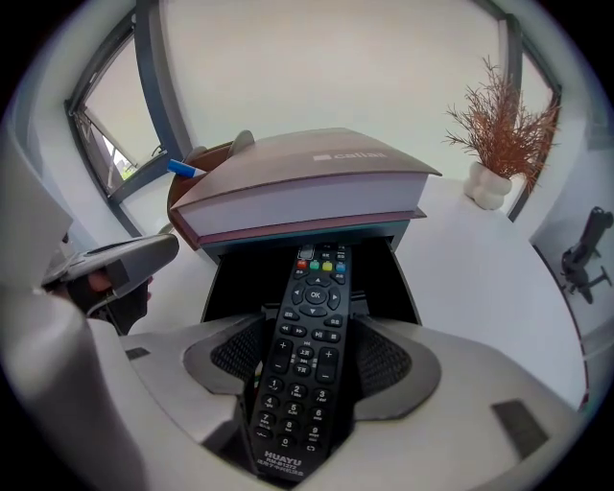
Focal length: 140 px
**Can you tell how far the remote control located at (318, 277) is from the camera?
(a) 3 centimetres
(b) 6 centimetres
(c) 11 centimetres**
c

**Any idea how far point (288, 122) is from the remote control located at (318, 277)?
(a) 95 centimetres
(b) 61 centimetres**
b

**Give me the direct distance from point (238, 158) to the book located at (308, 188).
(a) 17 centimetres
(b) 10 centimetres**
b

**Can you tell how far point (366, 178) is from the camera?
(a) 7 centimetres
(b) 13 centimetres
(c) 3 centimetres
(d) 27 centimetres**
a

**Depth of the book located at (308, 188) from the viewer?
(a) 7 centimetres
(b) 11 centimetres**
a

